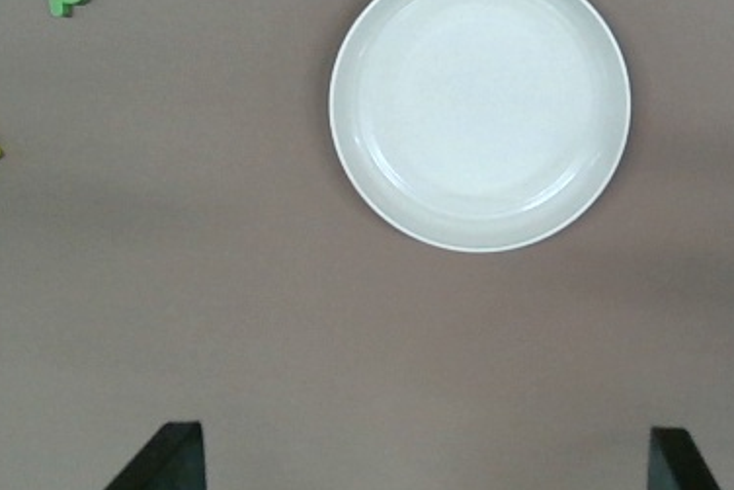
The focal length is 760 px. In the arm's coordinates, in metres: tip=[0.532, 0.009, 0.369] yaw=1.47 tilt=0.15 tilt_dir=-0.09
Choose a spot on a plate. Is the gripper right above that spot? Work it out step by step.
Plate: pixel (481, 82)
Where the gripper would land: (460, 115)
Error right in the image ~ 0.014 m
Error up in the image ~ 0.023 m
Image right, in the arm's axes = (cos(yaw), sin(yaw)) = (cos(1.47), sin(1.47)) = (0.101, 0.995)
Image up, in the arm's axes = (-sin(yaw), cos(yaw)) = (-0.995, 0.101)
Move = error right * image right + error up * image up = 0.014 * (0.101, 0.995) + 0.023 * (-0.995, 0.101) = (-0.021, 0.016) m
New position = tip + move = (0.532, 0.009) + (-0.021, 0.016) = (0.511, 0.025) m
Length of the move = sqrt((-0.021)**2 + 0.016**2) = 0.026 m
Lined up (within 0.02 m)? 0.026 >= 0.02, so no
